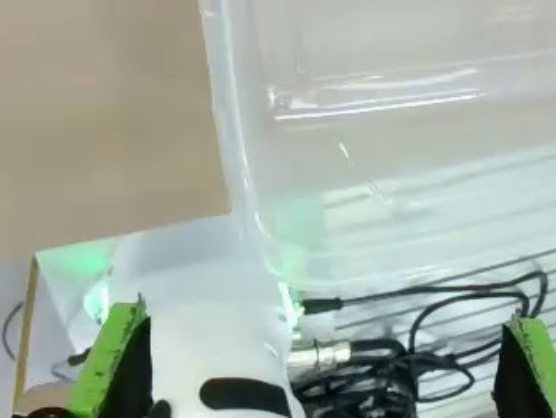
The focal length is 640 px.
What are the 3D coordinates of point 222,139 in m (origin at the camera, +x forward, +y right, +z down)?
(0.316, -0.028, -0.034)

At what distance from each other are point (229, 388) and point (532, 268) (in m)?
0.398

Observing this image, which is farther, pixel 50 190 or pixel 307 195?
pixel 307 195

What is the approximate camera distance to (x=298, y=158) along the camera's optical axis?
0.340 m

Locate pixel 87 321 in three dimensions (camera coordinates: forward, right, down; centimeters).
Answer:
(50.7, -15.6, 9.3)

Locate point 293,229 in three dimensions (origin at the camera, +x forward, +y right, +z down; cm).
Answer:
(36.4, 0.8, 1.2)

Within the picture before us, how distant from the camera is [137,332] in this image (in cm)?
13.6

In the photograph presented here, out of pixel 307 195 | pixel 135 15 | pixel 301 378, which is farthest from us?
pixel 301 378

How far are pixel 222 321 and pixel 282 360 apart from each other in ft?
0.164

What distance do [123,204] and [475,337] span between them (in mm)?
464

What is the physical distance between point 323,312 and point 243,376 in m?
0.167

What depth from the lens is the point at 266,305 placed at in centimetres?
46.2

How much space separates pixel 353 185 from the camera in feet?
1.171

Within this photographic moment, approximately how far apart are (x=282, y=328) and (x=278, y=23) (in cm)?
24.2

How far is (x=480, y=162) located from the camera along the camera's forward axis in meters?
0.367

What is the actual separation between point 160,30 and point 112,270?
9.66 inches

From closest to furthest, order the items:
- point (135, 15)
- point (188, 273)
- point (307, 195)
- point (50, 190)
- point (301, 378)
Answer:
point (135, 15), point (50, 190), point (307, 195), point (188, 273), point (301, 378)

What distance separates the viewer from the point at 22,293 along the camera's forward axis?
1.424 m

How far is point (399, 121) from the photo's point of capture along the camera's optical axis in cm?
34.0

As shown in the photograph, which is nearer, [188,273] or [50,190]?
[50,190]

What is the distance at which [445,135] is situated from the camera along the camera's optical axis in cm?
35.1

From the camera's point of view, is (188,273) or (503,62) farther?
(188,273)

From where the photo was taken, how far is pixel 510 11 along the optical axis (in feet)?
1.033
